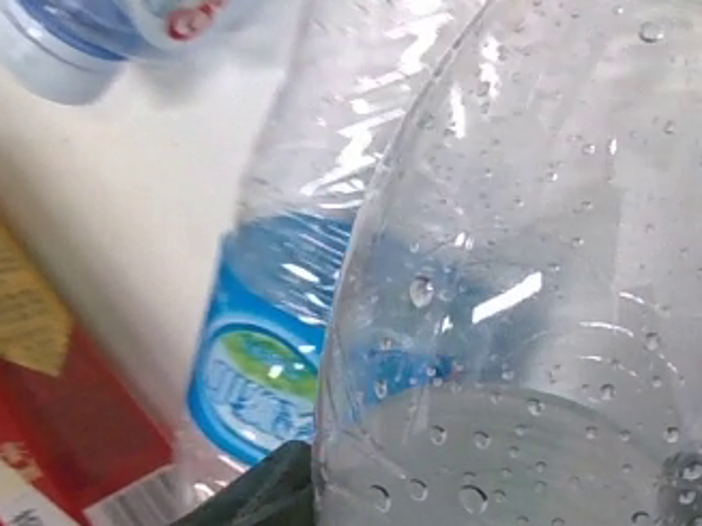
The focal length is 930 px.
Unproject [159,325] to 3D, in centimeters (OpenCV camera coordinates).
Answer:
(-5.5, 1.9, 28.9)

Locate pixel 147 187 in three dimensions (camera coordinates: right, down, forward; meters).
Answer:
(-0.056, -0.021, 0.281)

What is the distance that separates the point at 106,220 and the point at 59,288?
0.103 ft

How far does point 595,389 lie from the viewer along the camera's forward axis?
0.092 metres

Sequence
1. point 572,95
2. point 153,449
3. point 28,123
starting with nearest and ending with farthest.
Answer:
point 572,95
point 153,449
point 28,123

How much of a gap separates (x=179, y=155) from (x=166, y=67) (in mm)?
24

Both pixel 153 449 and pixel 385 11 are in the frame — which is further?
pixel 153 449

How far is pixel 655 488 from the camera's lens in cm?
9.3

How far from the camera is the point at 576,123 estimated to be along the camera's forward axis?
0.301 feet

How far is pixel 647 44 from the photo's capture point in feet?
0.294

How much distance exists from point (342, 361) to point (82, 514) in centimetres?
15.9

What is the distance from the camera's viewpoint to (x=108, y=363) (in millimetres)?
284

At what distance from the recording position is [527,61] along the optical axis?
0.095 metres

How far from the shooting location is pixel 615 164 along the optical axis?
0.090m

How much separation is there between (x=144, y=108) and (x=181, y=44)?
1.98 inches

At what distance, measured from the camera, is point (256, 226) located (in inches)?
7.97

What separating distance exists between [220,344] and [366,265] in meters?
0.102

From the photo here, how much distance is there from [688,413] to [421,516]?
30 millimetres

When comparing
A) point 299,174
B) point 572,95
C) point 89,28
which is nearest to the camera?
point 572,95

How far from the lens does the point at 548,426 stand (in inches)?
3.68

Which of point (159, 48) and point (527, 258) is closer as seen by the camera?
point (527, 258)

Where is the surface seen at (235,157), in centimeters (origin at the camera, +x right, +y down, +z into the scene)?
(-3.0, -2.8, 26.3)

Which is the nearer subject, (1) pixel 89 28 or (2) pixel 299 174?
(2) pixel 299 174
